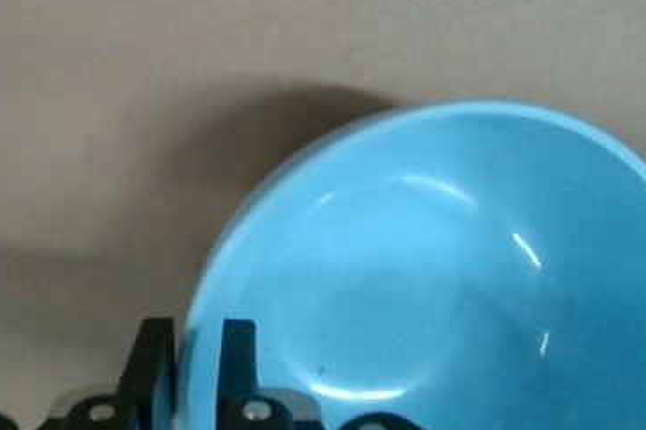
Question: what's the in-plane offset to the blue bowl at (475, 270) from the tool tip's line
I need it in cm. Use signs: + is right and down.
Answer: (7.6, -1.9)

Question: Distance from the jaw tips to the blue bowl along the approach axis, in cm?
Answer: 3.2

